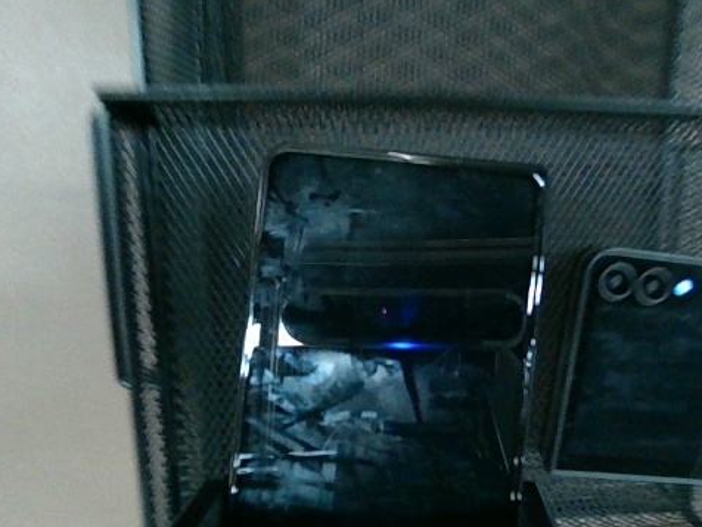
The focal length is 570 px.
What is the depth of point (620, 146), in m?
0.18
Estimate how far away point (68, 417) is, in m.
0.32
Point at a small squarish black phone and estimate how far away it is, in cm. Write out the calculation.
Location: (659, 369)
Opposite edges: (649, 477), (678, 256)
Apparent size = √((678 − 649)² + (477 − 256)²) = 223 px
True size ≈ 8.0 cm
Distance = focal length × true size / apparent size = 570 × 8.0 / 223 = 20.4 cm
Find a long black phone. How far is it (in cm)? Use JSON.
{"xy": [388, 369], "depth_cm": 14.0}
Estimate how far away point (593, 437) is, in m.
0.20
